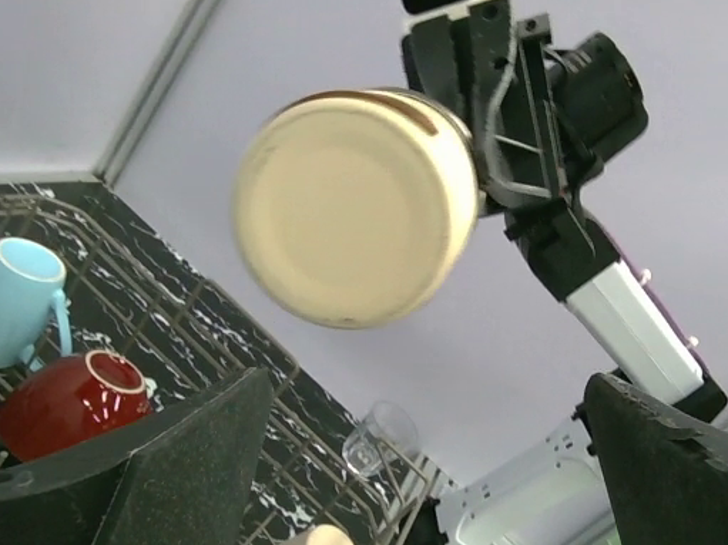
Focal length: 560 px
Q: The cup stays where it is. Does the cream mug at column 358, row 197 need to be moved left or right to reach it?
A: left
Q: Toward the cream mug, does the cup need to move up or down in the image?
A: up
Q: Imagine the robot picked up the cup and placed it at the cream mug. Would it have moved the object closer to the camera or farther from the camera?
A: closer
